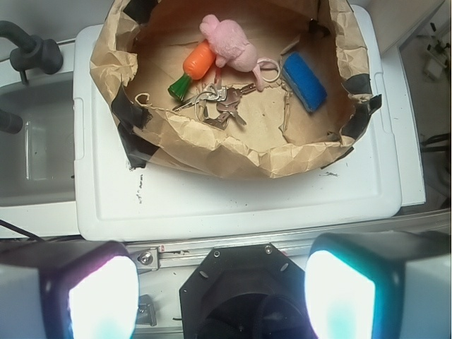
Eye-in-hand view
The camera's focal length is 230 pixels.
how long the blue sponge in real life
Answer in a sentence.

Taking its longest dimension, the blue sponge measures about 2.9 inches.

Planning a pinch grasp on the blue sponge: how wide is it? Answer in a sentence.

The real width of the blue sponge is roughly 1.2 inches.

For this image, determine the depth of the blue sponge. Answer in a sentence.

Seen from the camera, the blue sponge lies at a depth of 10.8 inches.

Identify the one closer to the camera: the keys or the plush toy. Answer in a sentence.

Comparing the keys with the plush toy, the nearer to the camera is the plush toy.

If I drew a straight line from the keys seen at (215, 102) to the carrot seen at (194, 63), how long would it be? Answer in a sentence.

Measured in 3D, the distance from the keys to the carrot is 2.1 inches.

